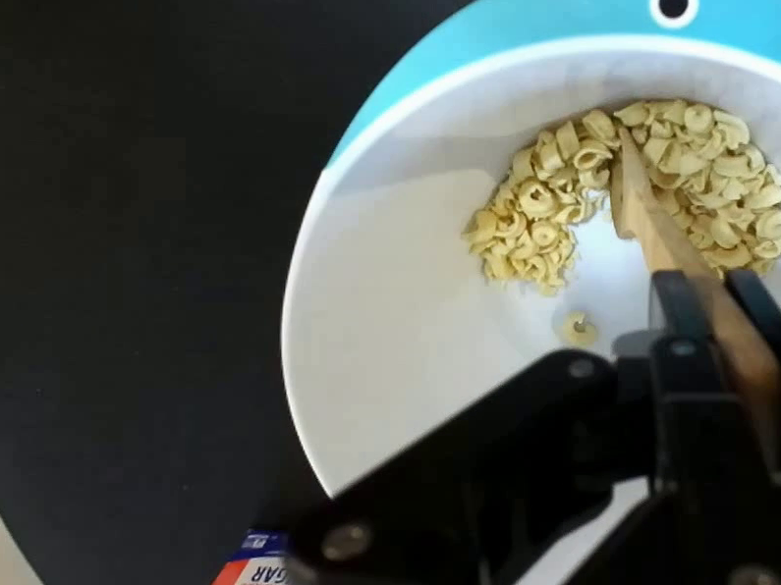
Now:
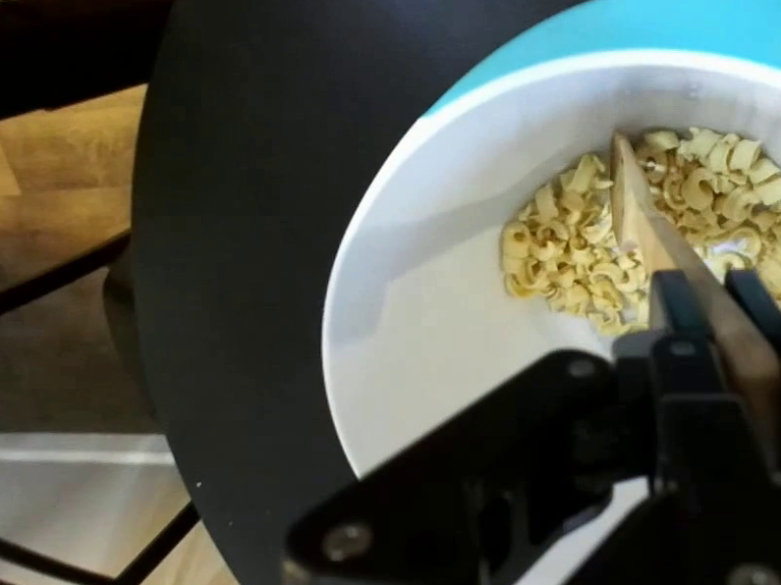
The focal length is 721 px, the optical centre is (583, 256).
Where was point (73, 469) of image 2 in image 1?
out of view
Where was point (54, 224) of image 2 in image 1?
out of view
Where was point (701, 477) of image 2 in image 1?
on the gripper
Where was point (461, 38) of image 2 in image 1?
out of view
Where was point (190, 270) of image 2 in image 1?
[27, 100]
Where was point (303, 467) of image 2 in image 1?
[98, 354]
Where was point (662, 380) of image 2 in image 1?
on the gripper
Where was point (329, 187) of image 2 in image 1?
[238, 66]
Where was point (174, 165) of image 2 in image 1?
out of view
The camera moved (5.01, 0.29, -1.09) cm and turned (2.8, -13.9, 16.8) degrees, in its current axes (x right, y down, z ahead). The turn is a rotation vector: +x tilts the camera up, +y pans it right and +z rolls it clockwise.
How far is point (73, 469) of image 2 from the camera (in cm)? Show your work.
Match in image 1: out of view, so can't triangulate
Depth ≈ 168.5 cm
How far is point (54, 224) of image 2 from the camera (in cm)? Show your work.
Match in image 1: out of view, so can't triangulate
Depth ≈ 150.4 cm
